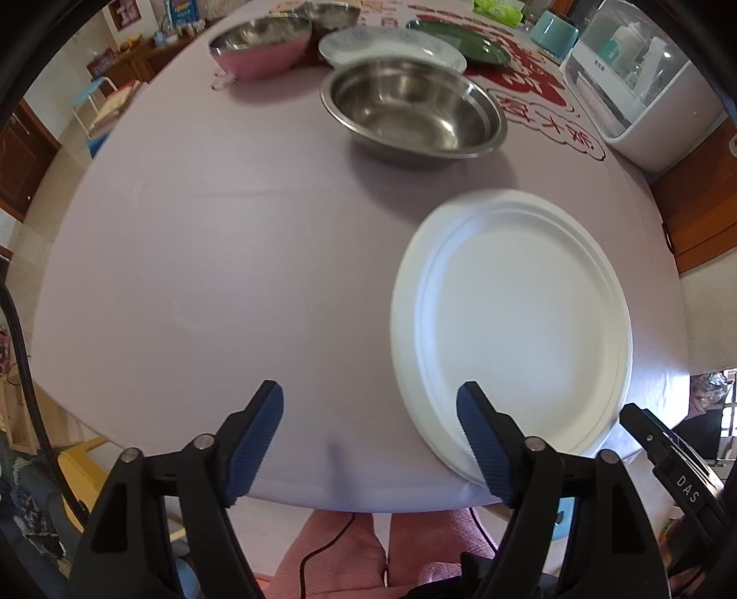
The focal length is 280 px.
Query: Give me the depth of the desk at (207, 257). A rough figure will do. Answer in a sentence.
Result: From the viewpoint of this photo, the desk at (207, 257) is 19 centimeters away.
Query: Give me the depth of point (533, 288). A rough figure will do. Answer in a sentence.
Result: From the viewpoint of this photo, point (533, 288) is 20 centimeters away.
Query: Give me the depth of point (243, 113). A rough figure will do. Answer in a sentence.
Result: From the viewpoint of this photo, point (243, 113) is 22 centimeters away.
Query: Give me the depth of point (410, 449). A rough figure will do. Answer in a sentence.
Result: From the viewpoint of this photo, point (410, 449) is 17 centimeters away.
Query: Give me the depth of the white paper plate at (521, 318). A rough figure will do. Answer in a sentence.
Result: From the viewpoint of this photo, the white paper plate at (521, 318) is 19 centimeters away.
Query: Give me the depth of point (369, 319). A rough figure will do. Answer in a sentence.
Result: From the viewpoint of this photo, point (369, 319) is 18 centimeters away.
